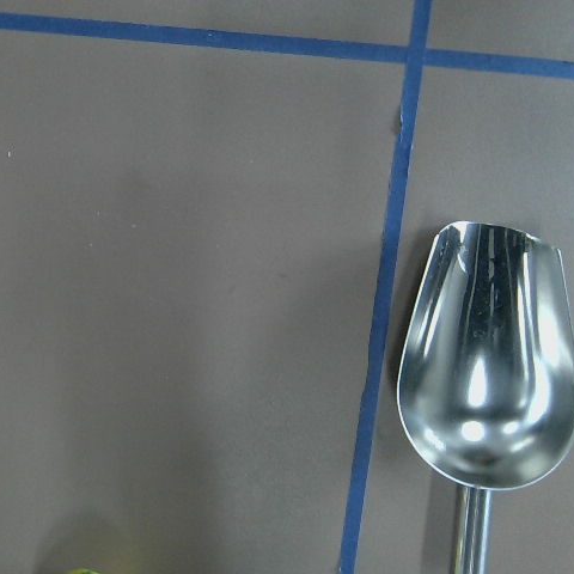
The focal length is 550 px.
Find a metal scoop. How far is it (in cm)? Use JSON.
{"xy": [487, 377], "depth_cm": 32.4}
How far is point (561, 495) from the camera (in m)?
0.340
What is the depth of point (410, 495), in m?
0.345
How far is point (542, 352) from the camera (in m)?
0.323
